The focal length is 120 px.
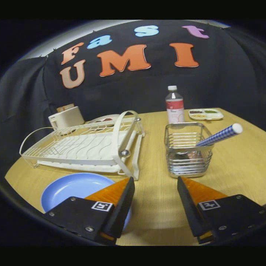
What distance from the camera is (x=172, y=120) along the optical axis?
412 mm

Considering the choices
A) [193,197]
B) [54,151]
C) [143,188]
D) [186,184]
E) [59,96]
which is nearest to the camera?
[193,197]

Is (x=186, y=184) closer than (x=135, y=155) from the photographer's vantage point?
Yes

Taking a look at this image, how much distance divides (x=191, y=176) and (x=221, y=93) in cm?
69.7

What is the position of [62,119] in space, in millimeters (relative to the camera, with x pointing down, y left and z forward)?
(-87, 391, 580)

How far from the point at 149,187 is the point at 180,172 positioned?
6.9 cm

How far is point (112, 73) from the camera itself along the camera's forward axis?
0.666m

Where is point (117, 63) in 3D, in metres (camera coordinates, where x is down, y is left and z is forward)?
(-0.489, 0.116, 0.629)

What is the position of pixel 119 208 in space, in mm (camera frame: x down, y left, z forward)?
(71, 14, 81)

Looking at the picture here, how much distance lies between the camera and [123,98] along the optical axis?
73.1cm

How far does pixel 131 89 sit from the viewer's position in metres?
0.694

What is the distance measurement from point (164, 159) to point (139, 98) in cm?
53.4

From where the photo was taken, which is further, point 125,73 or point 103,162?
point 125,73

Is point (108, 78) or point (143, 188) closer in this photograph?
point (143, 188)

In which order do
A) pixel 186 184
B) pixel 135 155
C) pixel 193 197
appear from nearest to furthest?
pixel 193 197 < pixel 186 184 < pixel 135 155

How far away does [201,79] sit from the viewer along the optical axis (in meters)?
0.570

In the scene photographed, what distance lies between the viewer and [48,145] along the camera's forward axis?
51.7cm

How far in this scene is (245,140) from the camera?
253 millimetres

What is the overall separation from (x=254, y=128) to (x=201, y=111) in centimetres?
28.6

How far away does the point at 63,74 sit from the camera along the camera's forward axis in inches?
29.30

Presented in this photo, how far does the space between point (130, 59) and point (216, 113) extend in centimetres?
59.2

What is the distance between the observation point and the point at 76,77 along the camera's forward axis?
0.737 metres

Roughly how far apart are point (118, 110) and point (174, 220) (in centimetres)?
73.6
